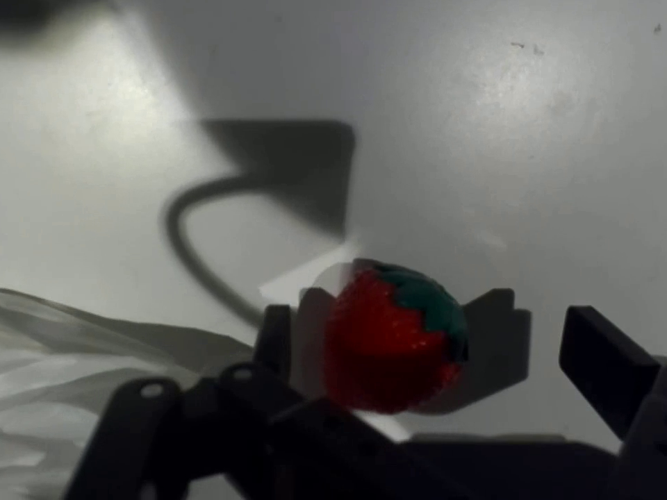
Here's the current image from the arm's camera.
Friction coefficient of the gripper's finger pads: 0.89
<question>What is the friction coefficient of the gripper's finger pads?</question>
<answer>The finger pads have a friction coefficient of 0.89.</answer>
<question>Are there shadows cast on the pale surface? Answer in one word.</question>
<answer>Yes</answer>
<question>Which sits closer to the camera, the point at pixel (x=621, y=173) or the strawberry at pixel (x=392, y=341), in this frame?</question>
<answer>Closer: the strawberry</answer>
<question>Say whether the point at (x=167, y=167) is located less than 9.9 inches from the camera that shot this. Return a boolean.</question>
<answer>True</answer>
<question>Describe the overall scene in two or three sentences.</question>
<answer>A strawberry-like object, red with a green leafy top, sits on a pale, slightly shiny surface between the dark fingers of a gripper. Dark shadows, including a curved one, fall across the surface. Crinkled, translucent whitish material lies at the lower left.</answer>
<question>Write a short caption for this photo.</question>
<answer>Gripper reaching for a strawberry</answer>
